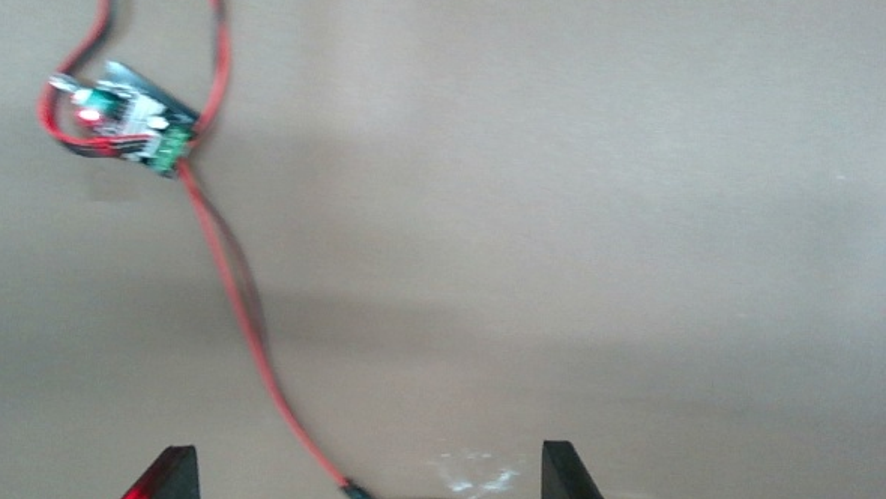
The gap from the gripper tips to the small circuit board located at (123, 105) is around 20.5 cm.
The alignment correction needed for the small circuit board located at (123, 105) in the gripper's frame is 12.4 cm left and 11.4 cm up.
